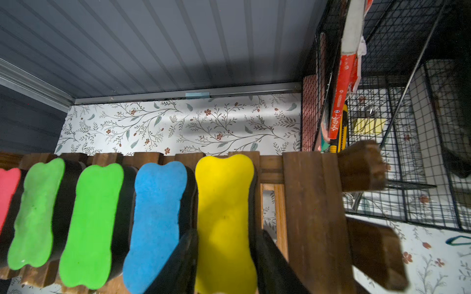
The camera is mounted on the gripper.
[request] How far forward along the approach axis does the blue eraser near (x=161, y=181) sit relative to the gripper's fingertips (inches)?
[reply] 1.0
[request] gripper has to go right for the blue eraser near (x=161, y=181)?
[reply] Nope.
